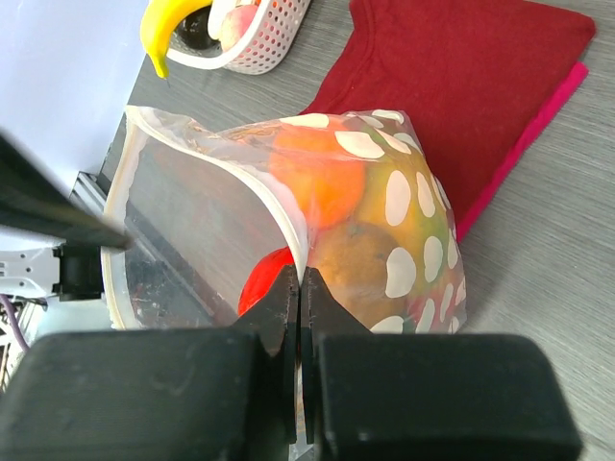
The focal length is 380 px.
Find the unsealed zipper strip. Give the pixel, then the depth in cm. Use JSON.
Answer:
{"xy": [279, 206], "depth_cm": 13.1}

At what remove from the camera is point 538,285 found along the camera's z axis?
314 millimetres

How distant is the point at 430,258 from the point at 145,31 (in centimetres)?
46.1

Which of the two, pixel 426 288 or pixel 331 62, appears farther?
pixel 331 62

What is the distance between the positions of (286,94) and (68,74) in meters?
0.46

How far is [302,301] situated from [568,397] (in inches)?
11.92

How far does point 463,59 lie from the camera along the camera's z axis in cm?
33.1

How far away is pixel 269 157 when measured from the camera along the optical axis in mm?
163

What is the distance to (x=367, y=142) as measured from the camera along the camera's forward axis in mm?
215

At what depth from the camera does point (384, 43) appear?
0.38 meters

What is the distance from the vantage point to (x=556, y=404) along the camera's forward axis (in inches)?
1.24

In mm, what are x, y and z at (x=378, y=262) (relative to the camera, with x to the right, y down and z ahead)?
(33, 16, 180)

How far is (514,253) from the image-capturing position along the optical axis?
32.7 centimetres

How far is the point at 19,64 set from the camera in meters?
0.62

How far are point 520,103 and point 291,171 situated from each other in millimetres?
243

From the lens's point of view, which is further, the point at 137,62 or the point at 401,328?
the point at 137,62

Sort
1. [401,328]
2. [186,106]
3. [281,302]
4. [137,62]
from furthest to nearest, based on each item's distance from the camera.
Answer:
1. [137,62]
2. [186,106]
3. [401,328]
4. [281,302]

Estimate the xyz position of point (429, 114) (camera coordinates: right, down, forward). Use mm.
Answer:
(110, -106, 343)
